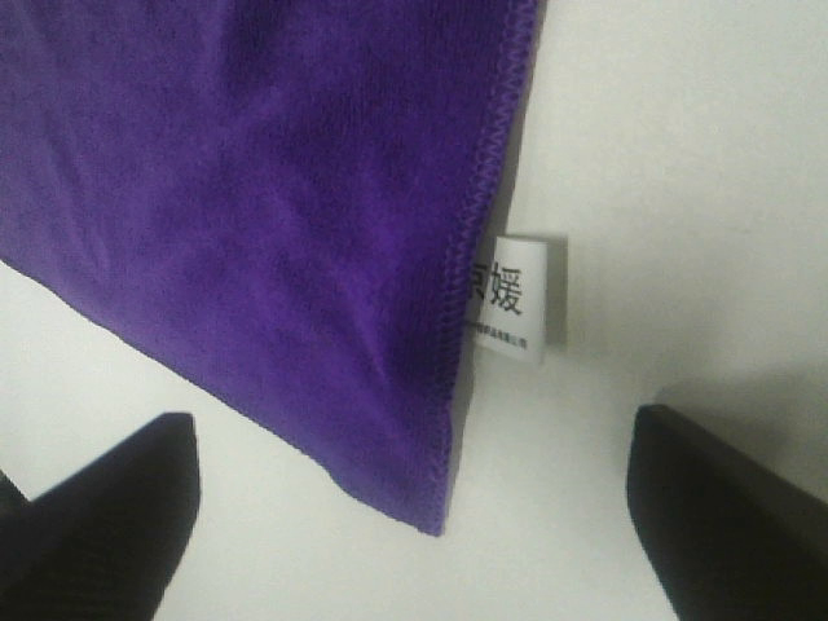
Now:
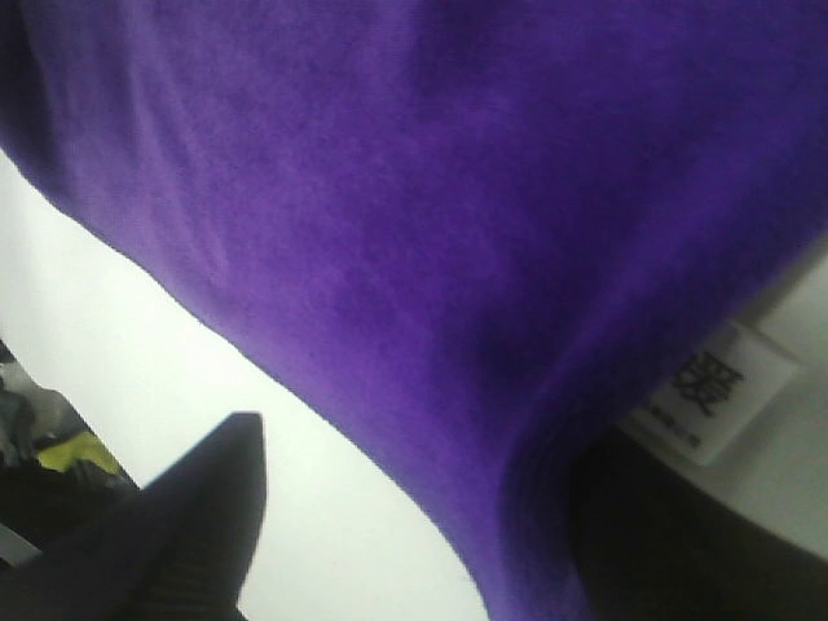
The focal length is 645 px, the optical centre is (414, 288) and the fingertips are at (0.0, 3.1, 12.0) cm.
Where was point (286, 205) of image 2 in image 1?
[148, 198]
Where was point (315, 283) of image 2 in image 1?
[171, 259]
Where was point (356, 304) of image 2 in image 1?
[198, 266]
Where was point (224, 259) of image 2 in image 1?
[106, 258]
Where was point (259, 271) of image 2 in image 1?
[132, 260]
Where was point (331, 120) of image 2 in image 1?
[178, 127]
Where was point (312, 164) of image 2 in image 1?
[164, 162]
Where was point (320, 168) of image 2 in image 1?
[169, 163]
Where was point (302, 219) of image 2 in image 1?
[158, 206]
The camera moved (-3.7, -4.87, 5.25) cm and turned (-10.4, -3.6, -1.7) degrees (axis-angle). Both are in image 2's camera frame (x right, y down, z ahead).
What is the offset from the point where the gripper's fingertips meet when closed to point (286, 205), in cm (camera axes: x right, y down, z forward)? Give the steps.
Same point in image 1: (148, 198)
Lens distortion: small
Corrected for the turn = (148, 198) rotated by (10.4, 3.6, 1.7) degrees = (188, 70)
Parallax in y = 70 − 205 = -135 px
Pixels from centre = 70 − 288 = -218 px
Depth = (focal length × move down − pixels from centre × move ahead) / parallax = (645 × (-4.87) − (-218) × 5.25) / (-135) = (-3141.15 − (-1144.5)) / (-135) = -1996.65 / (-135) = 14.8 cm
Right of the camera = (x − centre x) × depth / focal length = (286 − 414) × 14.8 / 645 = -2.9 cm
Down from the camera = (y − centre y) × depth / focal length = (205 − 288) × 14.8 / 645 = -1.9 cm
Offset = (right, down, depth) − fingertips = (-2.9, -1.9, 14.8) − (0.0, 3.1, 12.0) = (-2.9, -5.0, 2.8) cm
Is that point where the fingertips would close? no
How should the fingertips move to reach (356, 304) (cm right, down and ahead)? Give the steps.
Same point in image 1: (198, 266)
Lens distortion: small
Corrected for the turn = (198, 266) rotated by (10.4, 3.6, 1.7) degrees = (240, 142)
Parallax in y = 142 − 304 = -162 px
Pixels from centre = 142 − 288 = -146 px
Depth = (focal length × move down − pixels from centre × move ahead) / parallax = (645 × (-4.87) − (-146) × 5.25) / (-162) = (-3141.15 − (-766.5)) / (-162) = -2374.65 / (-162) = 14.7 cm
Right of the camera = (x − centre x) × depth / focal length = (356 − 414) × 14.7 / 645 = -1.3 cm
Down from the camera = (y − centre y) × depth / focal length = (304 − 288) × 14.7 / 645 = 0.4 cm
Offset = (right, down, depth) − fingertips = (-1.3, 0.4, 14.7) − (0.0, 3.1, 12.0) = (-1.3, -2.7, 2.7) cm
Is that point where the fingertips would close? no
